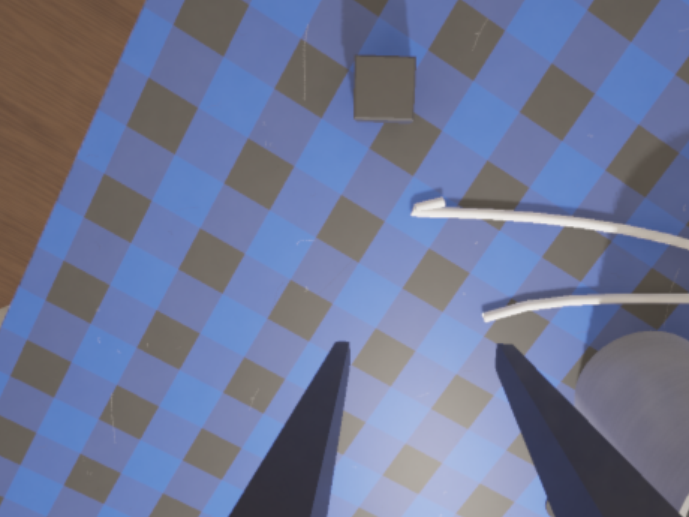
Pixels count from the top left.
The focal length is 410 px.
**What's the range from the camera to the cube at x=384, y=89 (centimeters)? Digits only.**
17.4

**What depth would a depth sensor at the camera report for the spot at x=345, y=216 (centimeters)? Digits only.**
21.9

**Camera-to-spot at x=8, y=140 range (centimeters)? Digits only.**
102.3

